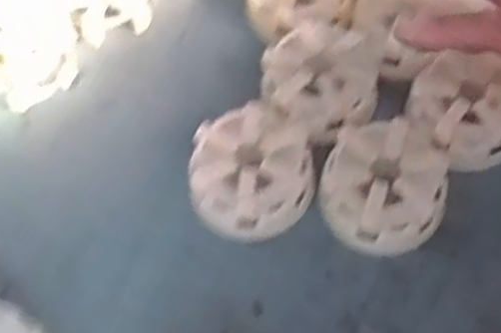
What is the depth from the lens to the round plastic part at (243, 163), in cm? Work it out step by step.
Edges: (251, 101), (251, 242)
Actual size parallel to the image plane ~ 7.6 cm
Size in pixels = 242 - 101 = 141 px
Focal length ~ 750 px
Depth = focal length * actual size / size in pixels = 750 * 7.6 / 141 = 40.4 cm
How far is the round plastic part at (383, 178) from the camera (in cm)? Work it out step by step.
Edges: (383, 120), (383, 256)
Actual size parallel to the image plane ~ 7.2 cm
Size in pixels = 256 - 120 = 136 px
Depth = focal length * actual size / size in pixels = 750 * 7.2 / 136 = 39.7 cm
